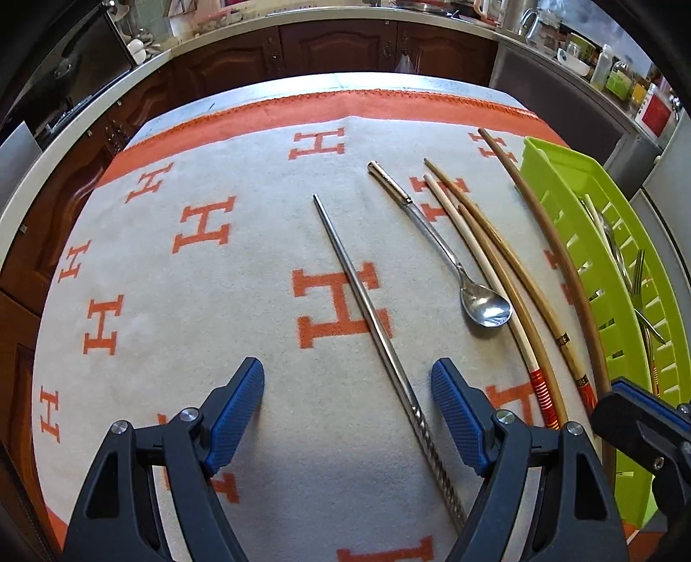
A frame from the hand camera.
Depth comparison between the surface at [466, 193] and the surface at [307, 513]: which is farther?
The surface at [466, 193].

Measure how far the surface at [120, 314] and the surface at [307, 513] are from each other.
16.6 cm.

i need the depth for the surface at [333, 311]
13.3 cm.

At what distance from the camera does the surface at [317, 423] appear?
11.0 cm.

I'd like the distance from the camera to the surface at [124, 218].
17.4 cm.

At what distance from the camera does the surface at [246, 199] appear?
17.1 cm.

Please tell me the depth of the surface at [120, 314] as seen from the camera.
13.3 cm.

